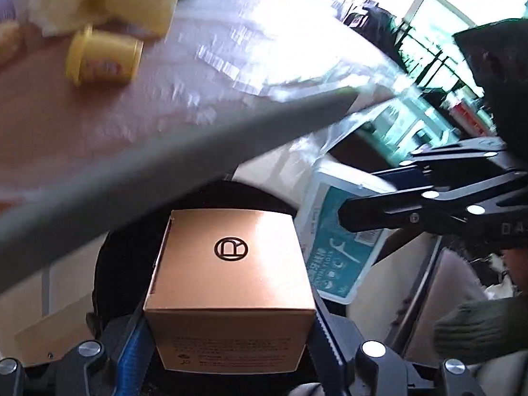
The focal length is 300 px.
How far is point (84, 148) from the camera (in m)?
0.13
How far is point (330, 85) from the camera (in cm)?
22.1
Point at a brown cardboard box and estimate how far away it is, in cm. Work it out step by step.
Location: (232, 264)
Edge pixels: (148, 290), (312, 293)
Apparent span = √((312 − 148)² + (293 − 290)²) = 164 px
Actual span ≈ 5.6 cm
Depth = focal length × actual span ÷ apparent span = 300 × 5.6 ÷ 164 = 10.2 cm
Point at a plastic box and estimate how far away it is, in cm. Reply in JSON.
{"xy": [332, 255], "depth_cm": 17.7}
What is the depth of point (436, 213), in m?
0.12
